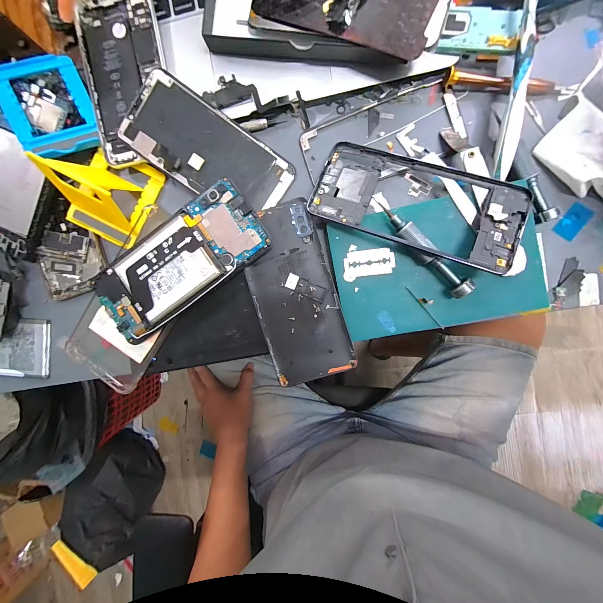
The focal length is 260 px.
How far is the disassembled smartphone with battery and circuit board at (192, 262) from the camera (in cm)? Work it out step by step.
Edges: (108, 315), (251, 208)
Physical size: about 15.6 cm
Apparent size = sqrt((251 - 108)^2 + (315 - 208)^2) = 179 px
Depth = focal length * physical size / apparent size = 260 * 15.6 / 179 = 22.7 cm
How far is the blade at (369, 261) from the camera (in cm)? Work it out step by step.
Edges: (343, 263), (395, 263)
Physical size: about 4.5 cm
Apparent size = 395 - 343 = 52 px
Depth = focal length * physical size / apparent size = 260 * 4.5 / 52 = 22.5 cm
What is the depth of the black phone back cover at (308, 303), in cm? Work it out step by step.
Edges: (267, 209), (321, 378)
Physical size: about 15.9 cm
Apparent size = sqrt((321 - 267)^2 + (378 - 209)^2) = 177 px
Depth = focal length * physical size / apparent size = 260 * 15.9 / 177 = 23.4 cm
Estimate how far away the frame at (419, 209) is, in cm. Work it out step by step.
Edges: (320, 175), (523, 233)
Physical size: about 17.6 cm
Apparent size = sqrt((523 - 320)^2 + (233 - 175)^2) = 211 px
Depth = focal length * physical size / apparent size = 260 * 17.6 / 211 = 21.7 cm
